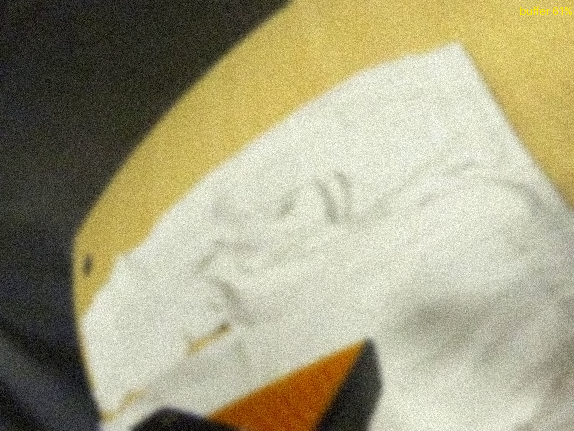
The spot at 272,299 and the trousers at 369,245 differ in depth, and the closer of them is the trousers at 369,245.
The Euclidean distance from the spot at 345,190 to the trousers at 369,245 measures 6 centimeters.
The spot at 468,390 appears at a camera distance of 20 centimeters.
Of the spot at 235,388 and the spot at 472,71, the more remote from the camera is the spot at 235,388.
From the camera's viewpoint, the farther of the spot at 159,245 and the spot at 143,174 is the spot at 143,174.
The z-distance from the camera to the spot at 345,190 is 31 centimeters.
